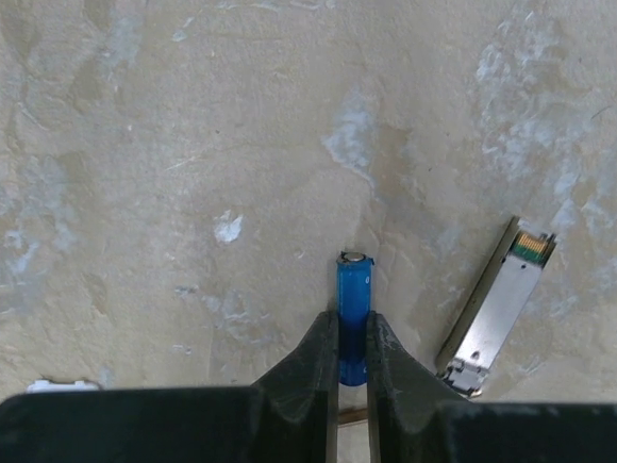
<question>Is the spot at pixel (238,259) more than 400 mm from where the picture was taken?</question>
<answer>nope</answer>
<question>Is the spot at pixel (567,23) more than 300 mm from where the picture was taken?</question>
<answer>nope</answer>
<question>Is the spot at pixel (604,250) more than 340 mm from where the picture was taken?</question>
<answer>nope</answer>
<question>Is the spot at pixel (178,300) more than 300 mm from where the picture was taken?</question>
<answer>nope</answer>
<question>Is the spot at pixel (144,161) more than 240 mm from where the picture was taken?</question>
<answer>nope</answer>
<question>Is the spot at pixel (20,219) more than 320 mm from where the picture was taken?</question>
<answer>nope</answer>
